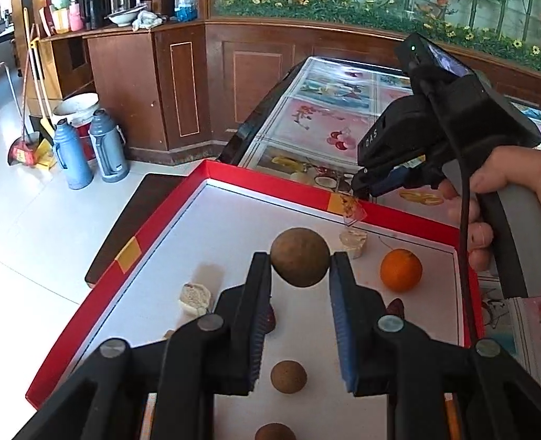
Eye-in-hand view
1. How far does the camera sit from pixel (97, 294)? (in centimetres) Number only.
19.6
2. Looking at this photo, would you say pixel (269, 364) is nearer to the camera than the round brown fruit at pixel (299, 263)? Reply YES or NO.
NO
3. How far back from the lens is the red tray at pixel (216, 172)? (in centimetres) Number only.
30.5
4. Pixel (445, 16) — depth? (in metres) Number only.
1.027
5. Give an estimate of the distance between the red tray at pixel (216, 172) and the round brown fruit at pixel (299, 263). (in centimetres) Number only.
20.9
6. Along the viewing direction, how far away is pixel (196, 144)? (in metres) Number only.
1.623
